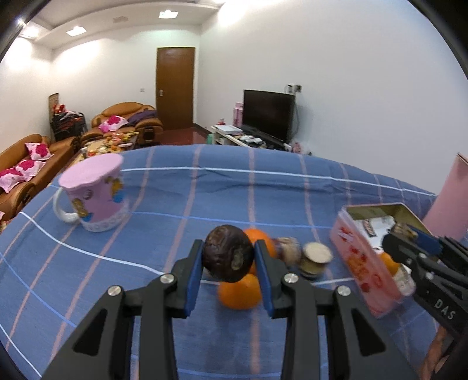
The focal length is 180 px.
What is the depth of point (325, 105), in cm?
113.3
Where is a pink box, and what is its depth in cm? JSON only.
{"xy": [353, 250], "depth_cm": 17.1}
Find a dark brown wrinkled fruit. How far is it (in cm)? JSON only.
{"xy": [228, 250], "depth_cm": 10.3}
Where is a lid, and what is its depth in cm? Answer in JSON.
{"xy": [85, 173], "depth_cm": 17.1}
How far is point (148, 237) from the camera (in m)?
0.202
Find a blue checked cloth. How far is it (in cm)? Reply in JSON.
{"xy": [221, 178], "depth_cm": 27.7}
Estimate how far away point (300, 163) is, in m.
0.285
